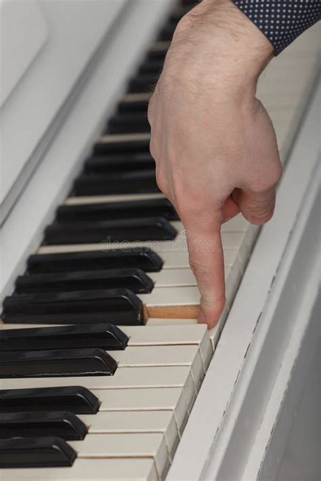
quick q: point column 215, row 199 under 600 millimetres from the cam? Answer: No
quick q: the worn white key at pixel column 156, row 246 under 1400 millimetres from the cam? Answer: Yes
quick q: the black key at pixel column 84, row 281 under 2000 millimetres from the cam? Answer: Yes
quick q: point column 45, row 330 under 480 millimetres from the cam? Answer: No
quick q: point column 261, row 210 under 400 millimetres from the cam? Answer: No
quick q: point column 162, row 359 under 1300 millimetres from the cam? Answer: Yes
